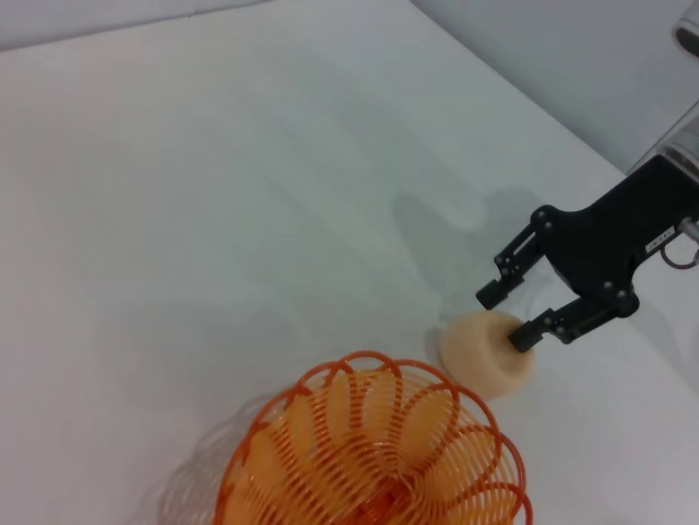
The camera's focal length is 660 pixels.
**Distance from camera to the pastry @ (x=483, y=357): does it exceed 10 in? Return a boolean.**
True

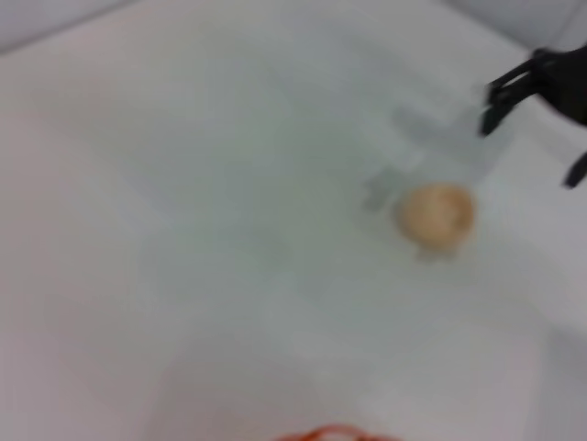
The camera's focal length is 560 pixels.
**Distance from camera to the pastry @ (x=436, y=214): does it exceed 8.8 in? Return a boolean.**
True

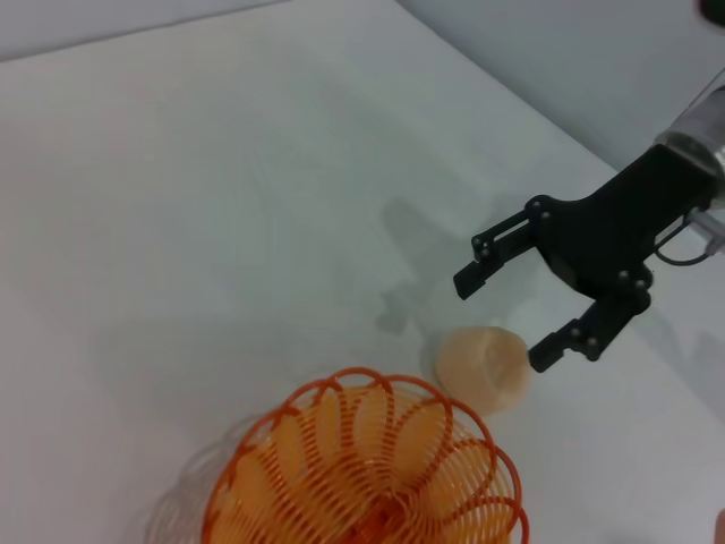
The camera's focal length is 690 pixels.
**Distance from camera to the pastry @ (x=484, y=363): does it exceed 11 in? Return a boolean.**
True

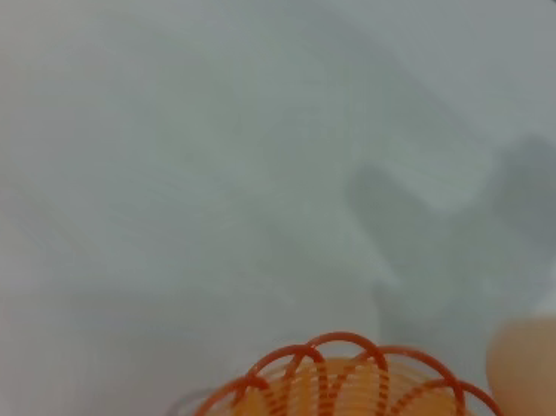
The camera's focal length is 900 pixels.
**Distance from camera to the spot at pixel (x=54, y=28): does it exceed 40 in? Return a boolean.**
False

